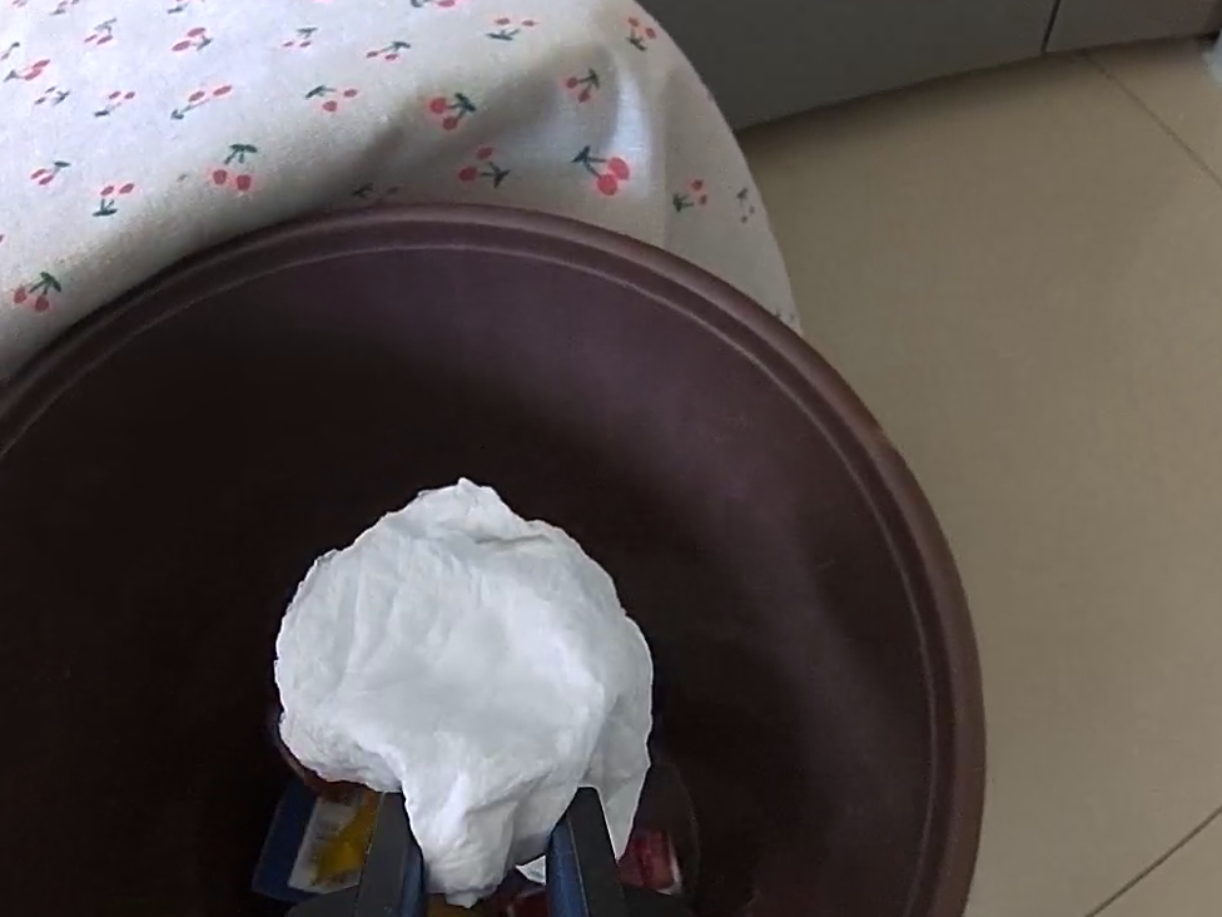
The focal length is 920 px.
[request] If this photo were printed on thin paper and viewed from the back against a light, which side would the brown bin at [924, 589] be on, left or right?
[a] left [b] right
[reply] a
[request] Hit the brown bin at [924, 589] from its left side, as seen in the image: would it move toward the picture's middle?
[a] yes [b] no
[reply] b
